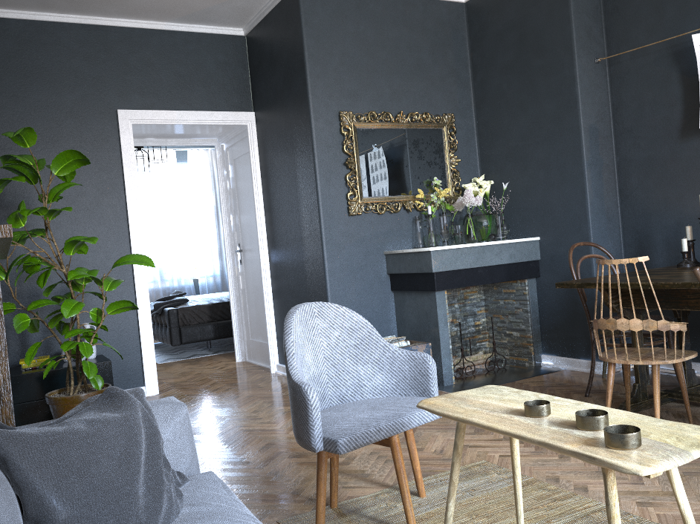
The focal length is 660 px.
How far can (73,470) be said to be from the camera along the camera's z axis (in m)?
1.24

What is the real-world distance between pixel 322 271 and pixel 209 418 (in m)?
1.30

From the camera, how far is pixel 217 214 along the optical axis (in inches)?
402

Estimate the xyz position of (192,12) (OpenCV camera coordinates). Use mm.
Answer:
(-1244, -1980, 5228)

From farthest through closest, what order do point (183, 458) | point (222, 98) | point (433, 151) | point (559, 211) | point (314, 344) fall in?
point (222, 98) > point (433, 151) > point (559, 211) > point (314, 344) > point (183, 458)

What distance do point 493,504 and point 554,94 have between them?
318 centimetres

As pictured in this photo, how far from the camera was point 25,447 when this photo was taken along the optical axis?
121cm

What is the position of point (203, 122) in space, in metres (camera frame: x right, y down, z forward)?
(-1.23, -1.17, 5.53)

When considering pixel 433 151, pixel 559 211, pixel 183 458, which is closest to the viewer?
pixel 183 458

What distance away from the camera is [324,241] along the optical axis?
4767 millimetres

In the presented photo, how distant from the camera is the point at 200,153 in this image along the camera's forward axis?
1012 cm

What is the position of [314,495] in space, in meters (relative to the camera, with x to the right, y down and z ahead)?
(-0.15, 0.97, 2.73)

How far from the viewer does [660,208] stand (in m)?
4.35

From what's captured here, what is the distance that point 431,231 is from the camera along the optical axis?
4.97 m

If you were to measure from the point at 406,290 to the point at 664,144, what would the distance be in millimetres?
1981

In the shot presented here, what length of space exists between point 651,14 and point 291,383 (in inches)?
142

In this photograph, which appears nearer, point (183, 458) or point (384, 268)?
point (183, 458)

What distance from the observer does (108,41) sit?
205 inches

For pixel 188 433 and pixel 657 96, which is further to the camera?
pixel 657 96

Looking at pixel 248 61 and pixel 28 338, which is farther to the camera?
pixel 248 61

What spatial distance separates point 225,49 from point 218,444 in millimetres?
3484

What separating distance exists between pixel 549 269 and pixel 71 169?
3336 mm

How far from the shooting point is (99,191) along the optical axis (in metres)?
5.13
